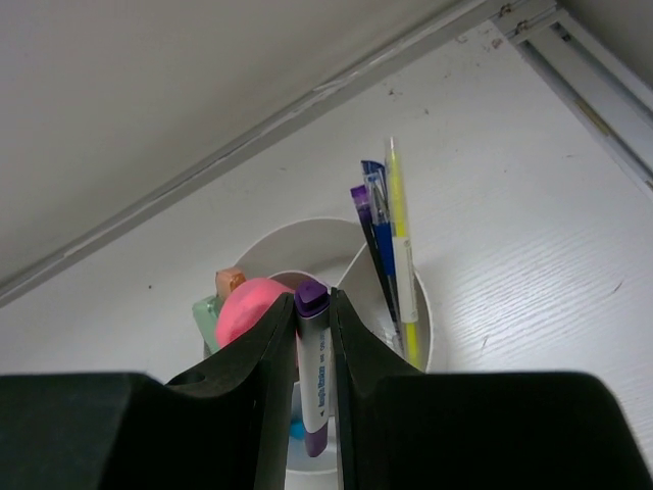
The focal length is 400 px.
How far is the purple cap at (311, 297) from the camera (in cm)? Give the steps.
True size ~ 1.2 cm
Opposite edges: (305, 280), (317, 314)
Apparent size = sqrt((317 - 305)**2 + (314 - 280)**2) = 36 px
Distance from the camera = focal length * true size / apparent size = 400 * 1.2 / 36 = 13.3 cm
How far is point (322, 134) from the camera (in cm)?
40.8
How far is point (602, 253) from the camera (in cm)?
27.6
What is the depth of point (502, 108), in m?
0.342
